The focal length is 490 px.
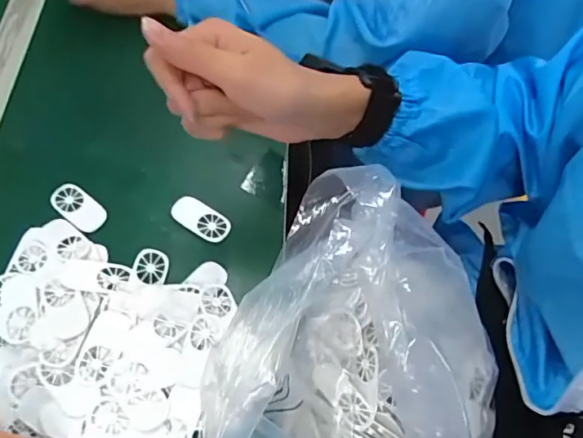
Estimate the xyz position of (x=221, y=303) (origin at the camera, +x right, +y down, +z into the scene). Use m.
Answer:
(-0.059, 0.072, 0.418)

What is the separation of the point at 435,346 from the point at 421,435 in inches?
2.76

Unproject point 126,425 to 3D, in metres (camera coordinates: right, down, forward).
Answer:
(-0.120, 0.150, 0.360)

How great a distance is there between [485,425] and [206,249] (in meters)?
0.275

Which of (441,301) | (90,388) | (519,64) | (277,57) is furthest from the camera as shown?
(519,64)

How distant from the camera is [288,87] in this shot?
12.99 inches

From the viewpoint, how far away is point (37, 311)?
0.402m

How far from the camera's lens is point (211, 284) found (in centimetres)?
42.7

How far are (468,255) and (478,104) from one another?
0.201 meters

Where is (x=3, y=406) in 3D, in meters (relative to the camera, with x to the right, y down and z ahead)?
(-0.218, 0.142, 0.373)

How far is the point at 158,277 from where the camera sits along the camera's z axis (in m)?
0.428

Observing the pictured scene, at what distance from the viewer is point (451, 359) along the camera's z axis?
408 millimetres

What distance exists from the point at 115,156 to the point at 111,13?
195 mm

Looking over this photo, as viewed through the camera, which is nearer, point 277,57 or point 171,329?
point 277,57

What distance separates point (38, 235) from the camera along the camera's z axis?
1.466 ft

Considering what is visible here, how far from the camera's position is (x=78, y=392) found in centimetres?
36.8

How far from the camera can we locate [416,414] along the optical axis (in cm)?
39.4

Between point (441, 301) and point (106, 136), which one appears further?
point (106, 136)

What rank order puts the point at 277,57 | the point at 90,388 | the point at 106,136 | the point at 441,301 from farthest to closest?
the point at 106,136 → the point at 441,301 → the point at 90,388 → the point at 277,57

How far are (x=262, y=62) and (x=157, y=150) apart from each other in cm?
20.7

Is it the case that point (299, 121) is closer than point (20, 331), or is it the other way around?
point (299, 121)

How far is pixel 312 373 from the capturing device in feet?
1.296

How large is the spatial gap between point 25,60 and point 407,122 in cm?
40.3
